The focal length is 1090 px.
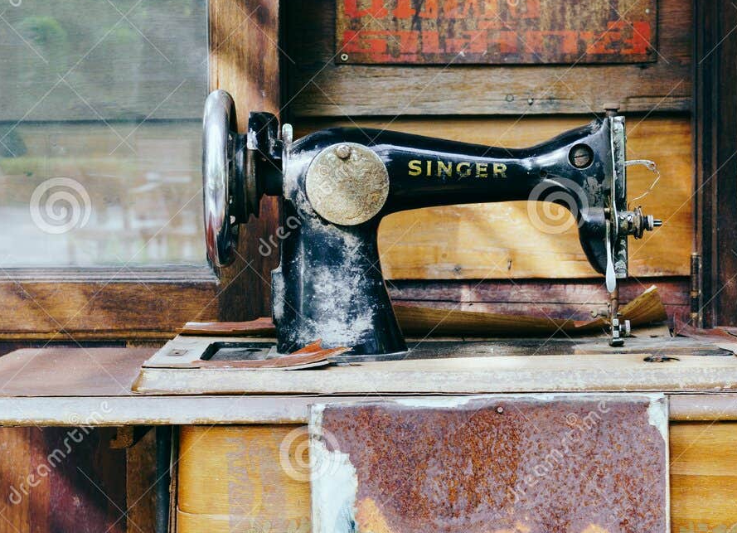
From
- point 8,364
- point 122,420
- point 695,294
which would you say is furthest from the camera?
point 695,294

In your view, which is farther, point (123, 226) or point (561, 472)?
point (123, 226)

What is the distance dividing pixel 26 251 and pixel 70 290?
14cm

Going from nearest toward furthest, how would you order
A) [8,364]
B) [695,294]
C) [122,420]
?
[122,420], [8,364], [695,294]

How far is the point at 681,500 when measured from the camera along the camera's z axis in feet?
5.00

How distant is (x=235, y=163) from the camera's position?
1707mm

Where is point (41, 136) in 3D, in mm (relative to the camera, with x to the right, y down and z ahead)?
(-680, -268, 2354)

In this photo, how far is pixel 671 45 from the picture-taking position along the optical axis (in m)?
2.31

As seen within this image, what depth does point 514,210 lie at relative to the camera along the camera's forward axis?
7.57 feet

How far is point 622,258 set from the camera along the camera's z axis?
1.74 m

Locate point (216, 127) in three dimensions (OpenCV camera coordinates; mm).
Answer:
(-224, -205, 1664)

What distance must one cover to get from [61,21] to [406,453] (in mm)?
1341

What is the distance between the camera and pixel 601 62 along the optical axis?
90.4 inches

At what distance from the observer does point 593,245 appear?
174cm

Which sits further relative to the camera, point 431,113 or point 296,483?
point 431,113

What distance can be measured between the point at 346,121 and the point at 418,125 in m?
0.15

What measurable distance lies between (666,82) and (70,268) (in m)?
1.30

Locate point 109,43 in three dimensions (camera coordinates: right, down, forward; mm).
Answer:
(-538, -461, 2358)

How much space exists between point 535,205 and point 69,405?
1.16 metres

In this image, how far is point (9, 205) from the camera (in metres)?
2.34

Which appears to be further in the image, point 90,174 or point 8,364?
point 90,174

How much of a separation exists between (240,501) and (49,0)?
1287 millimetres

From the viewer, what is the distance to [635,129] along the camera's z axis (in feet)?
7.54
